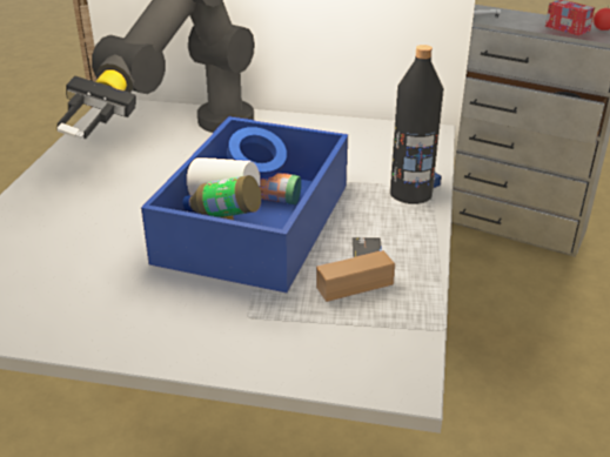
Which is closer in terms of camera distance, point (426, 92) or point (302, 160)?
point (426, 92)

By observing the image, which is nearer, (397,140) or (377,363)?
(377,363)

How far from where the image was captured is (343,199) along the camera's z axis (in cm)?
150.0

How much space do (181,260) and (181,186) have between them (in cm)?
15.6

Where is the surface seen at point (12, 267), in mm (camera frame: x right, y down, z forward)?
(-516, 68, 1306)

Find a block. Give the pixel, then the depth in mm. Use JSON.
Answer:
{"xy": [355, 275], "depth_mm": 1216}

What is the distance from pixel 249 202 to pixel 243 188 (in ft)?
0.09

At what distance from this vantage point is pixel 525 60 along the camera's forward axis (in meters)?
2.24

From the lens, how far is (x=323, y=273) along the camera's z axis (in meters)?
1.21

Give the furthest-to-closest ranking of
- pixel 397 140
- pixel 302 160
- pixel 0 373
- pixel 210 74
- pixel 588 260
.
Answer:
pixel 588 260, pixel 0 373, pixel 210 74, pixel 302 160, pixel 397 140

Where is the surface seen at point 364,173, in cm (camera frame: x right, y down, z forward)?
(12.9, -11.9, 159.2)

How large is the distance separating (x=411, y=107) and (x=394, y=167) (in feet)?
0.47

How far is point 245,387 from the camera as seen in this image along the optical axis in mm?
1065

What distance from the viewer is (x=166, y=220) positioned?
4.073ft

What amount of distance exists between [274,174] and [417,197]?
0.29 metres

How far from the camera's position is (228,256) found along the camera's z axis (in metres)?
1.24

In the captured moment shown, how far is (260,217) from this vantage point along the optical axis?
4.706ft

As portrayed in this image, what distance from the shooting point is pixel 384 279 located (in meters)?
1.25

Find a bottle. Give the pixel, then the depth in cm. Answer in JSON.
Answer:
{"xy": [416, 130], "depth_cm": 139.3}
